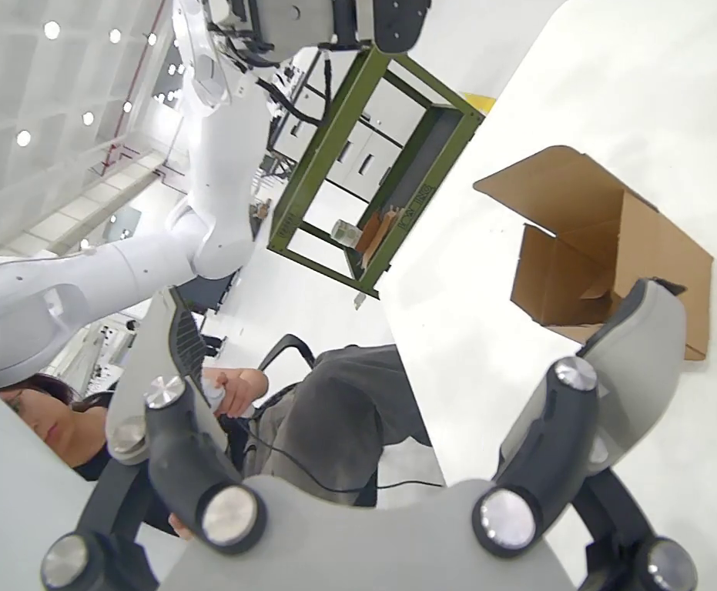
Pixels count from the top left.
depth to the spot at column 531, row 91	47.7 cm.
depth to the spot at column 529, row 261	29.1 cm.
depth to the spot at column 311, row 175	94.9 cm.
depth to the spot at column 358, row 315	224.9 cm.
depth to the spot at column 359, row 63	96.0 cm.
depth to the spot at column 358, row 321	222.2 cm.
